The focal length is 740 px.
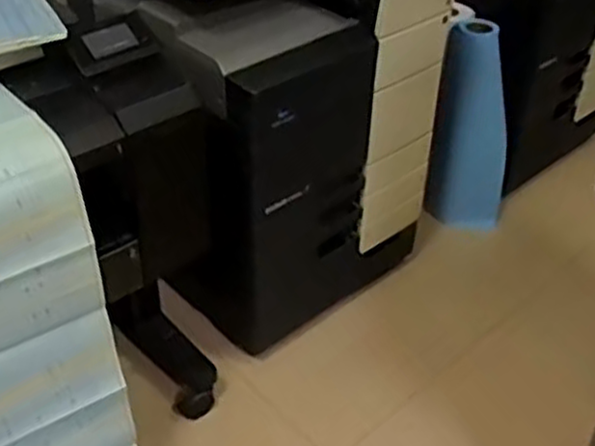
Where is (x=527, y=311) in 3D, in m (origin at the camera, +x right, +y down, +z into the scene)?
(0.658, 0.250, 2.168)

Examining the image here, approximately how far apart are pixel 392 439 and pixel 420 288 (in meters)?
0.64

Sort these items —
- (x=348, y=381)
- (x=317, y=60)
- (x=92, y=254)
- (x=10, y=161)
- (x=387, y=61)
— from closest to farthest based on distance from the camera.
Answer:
1. (x=10, y=161)
2. (x=92, y=254)
3. (x=317, y=60)
4. (x=387, y=61)
5. (x=348, y=381)

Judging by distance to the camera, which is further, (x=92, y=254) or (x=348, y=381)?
(x=348, y=381)

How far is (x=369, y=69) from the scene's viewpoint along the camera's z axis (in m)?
1.73

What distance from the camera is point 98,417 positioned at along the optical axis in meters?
1.44

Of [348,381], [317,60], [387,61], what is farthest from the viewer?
[348,381]

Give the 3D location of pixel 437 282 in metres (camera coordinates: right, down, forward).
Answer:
(0.430, 0.180, 2.314)

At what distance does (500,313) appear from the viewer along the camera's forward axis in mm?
2211

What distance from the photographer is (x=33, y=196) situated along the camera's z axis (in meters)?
1.16

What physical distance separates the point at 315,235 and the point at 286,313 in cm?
22.3

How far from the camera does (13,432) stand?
4.404 feet

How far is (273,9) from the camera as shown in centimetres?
180.1

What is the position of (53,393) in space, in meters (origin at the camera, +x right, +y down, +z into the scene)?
(-0.444, 0.308, 1.362)

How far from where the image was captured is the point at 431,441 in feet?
5.74

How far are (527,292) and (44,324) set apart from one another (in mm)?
1435

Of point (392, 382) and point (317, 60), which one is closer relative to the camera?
point (317, 60)

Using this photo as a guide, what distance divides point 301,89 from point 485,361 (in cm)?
98.6

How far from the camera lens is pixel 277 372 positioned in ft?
6.55

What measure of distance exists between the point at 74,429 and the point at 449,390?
1068 mm

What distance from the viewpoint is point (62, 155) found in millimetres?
1179

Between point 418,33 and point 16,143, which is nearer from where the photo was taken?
point 16,143
